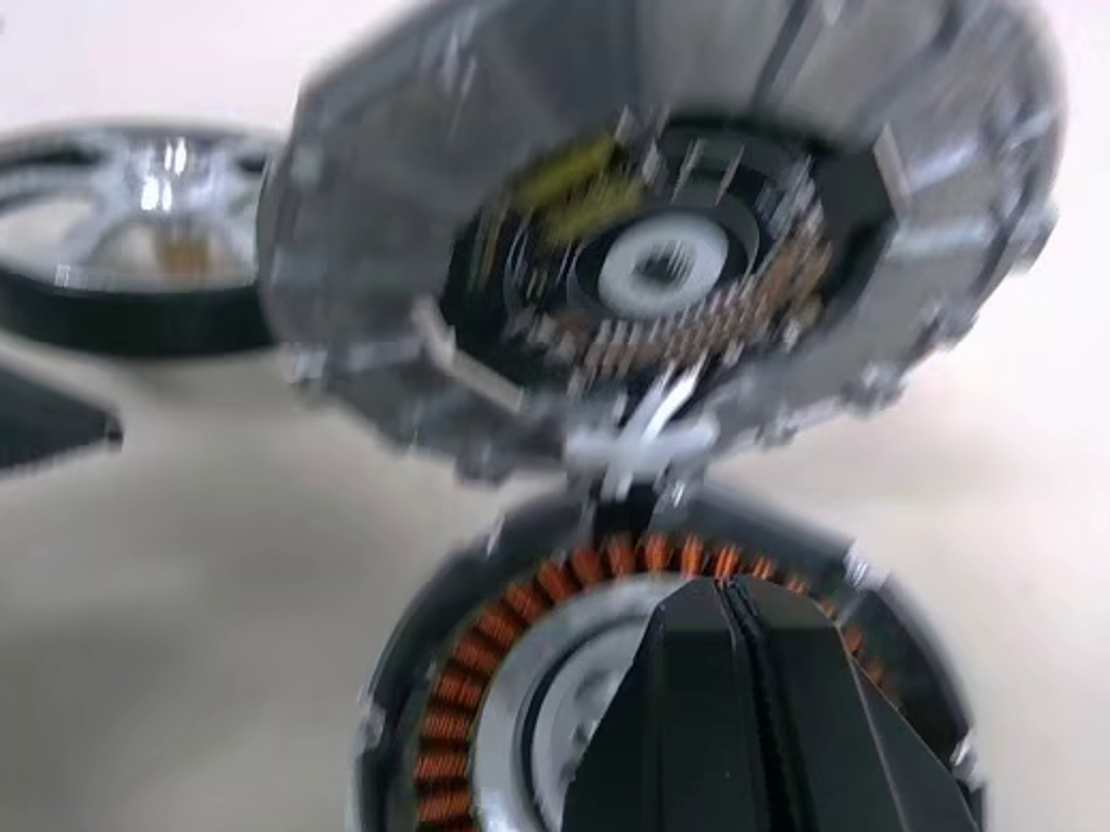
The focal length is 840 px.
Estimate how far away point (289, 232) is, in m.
0.083
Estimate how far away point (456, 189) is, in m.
0.084
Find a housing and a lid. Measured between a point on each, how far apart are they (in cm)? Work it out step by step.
Housing: pixel (484, 706), depth ≈ 13.2 cm
Lid: pixel (657, 236), depth ≈ 10.4 cm
Difference across the image ≈ 7.0 cm
Depth difference = 13.2 - 10.4 = 2.8 cm
Total distance = √(difference across the image² + depth difference²) = √(7.0² + 2.8²) = 7.5 cm
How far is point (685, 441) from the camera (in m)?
0.135
